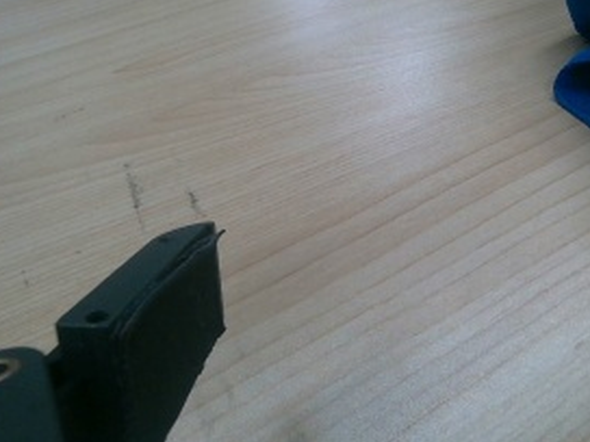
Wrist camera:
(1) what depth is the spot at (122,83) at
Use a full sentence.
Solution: The estimated depth of the spot at (122,83) from the camera is 25.9 cm.
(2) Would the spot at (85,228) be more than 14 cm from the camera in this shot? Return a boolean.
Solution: True
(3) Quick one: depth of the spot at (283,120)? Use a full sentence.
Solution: The distance from the camera to the spot at (283,120) comes out to 22.0 cm.
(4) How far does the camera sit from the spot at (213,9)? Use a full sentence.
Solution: The estimated depth of the spot at (213,9) from the camera is 30.2 cm.
